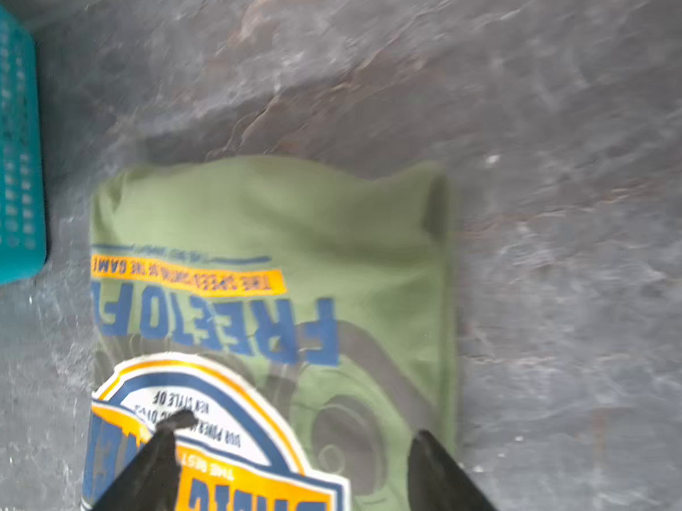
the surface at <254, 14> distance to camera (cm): 23
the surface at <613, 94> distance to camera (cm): 17
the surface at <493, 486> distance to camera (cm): 19
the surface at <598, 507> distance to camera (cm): 18
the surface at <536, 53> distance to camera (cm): 18
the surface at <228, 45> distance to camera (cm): 23
